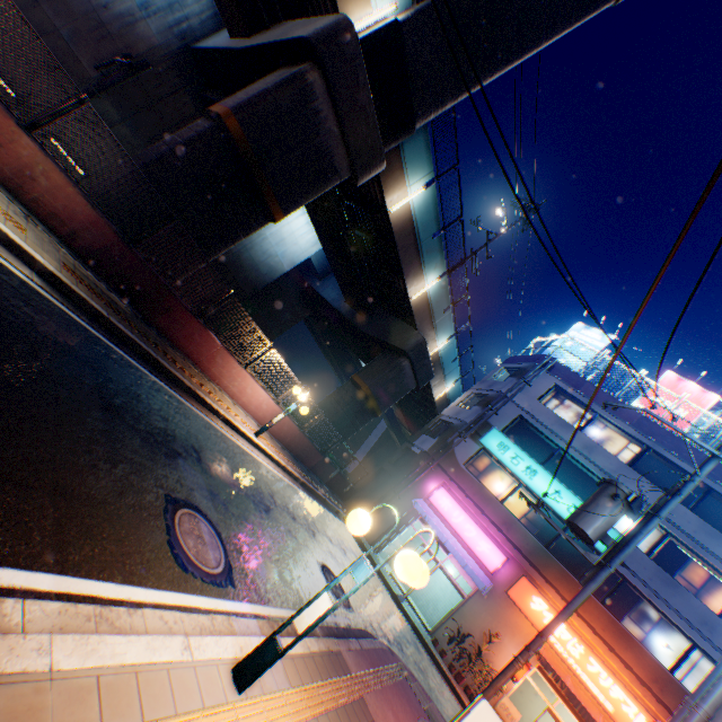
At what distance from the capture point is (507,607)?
54.0ft

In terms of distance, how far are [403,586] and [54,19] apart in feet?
96.6

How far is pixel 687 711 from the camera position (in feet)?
21.6

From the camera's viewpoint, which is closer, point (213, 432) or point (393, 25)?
point (213, 432)

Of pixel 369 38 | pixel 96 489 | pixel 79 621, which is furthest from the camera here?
pixel 369 38

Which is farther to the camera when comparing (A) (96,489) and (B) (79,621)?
(A) (96,489)

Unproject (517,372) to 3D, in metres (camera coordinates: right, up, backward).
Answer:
(10.07, -0.76, -23.27)

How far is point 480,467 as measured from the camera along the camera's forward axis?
20.8 m

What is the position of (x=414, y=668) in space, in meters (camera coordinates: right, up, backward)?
(1.65, -9.49, -11.14)

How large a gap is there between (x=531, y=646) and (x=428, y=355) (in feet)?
48.3

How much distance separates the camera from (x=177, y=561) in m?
4.38

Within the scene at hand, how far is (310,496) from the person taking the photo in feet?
49.2

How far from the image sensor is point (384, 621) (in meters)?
11.8

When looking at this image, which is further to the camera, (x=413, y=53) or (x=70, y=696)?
(x=413, y=53)

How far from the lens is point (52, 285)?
21.1 ft

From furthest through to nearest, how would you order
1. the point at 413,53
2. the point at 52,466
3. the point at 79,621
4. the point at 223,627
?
1. the point at 413,53
2. the point at 223,627
3. the point at 52,466
4. the point at 79,621

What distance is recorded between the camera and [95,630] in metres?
2.86

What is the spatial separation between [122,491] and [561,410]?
22.6 m

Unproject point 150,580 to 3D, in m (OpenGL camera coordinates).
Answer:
(-2.20, -2.29, -3.77)

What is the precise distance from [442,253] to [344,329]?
8.75m

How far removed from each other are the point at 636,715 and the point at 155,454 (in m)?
19.5

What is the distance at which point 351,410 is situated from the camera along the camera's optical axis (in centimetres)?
2020

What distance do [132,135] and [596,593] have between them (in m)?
29.0
